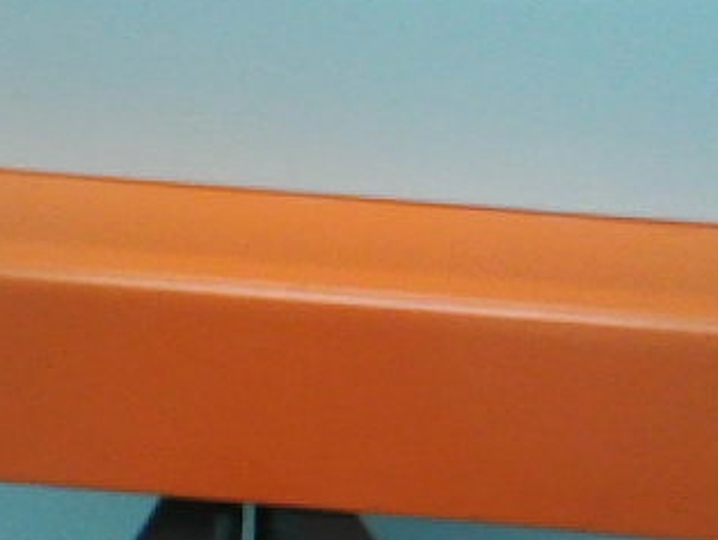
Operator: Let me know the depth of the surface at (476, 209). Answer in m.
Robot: 0.12 metres
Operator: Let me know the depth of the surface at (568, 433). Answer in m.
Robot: 0.10 metres
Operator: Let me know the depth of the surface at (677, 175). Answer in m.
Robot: 0.12 metres
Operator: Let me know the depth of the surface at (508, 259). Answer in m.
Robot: 0.11 metres
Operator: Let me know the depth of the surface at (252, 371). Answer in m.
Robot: 0.10 metres
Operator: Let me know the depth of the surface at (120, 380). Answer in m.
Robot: 0.10 metres
